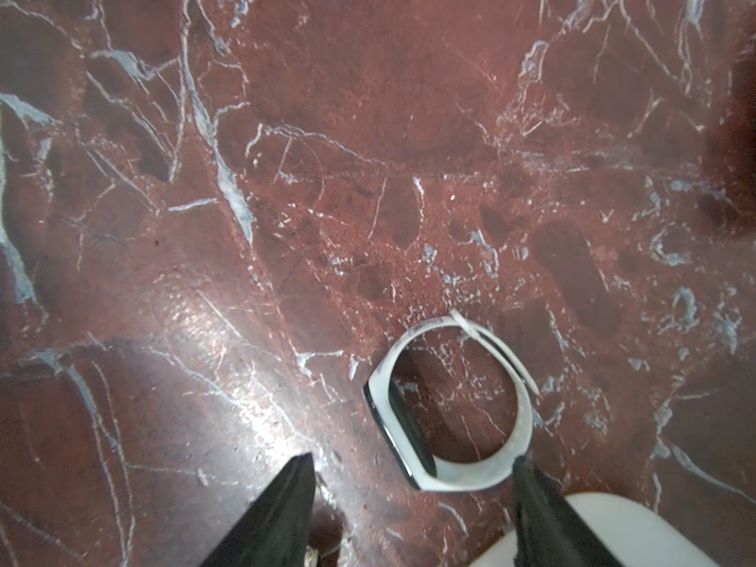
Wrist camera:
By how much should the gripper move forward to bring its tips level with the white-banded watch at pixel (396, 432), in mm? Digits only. 27
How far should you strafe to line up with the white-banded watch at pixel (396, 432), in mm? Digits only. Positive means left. 5
